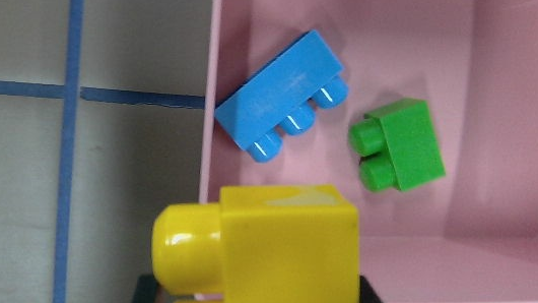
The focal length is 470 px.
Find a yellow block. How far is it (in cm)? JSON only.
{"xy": [275, 247], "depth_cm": 13.9}
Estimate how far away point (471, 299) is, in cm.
29.4
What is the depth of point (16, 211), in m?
0.35
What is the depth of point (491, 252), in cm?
36.0
